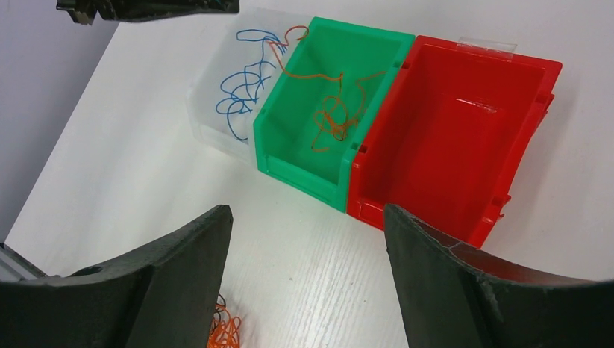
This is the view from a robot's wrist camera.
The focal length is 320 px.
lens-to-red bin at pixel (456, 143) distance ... 33.3 cm.
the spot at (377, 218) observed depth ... 30.3 cm.
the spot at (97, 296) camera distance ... 5.6 cm.
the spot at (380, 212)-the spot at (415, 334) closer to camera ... The spot at (415, 334).
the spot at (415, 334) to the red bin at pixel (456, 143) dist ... 27.1 cm.
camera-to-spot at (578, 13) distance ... 32.9 cm.
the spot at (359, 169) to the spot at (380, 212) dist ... 4.6 cm.
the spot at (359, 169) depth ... 28.5 cm.
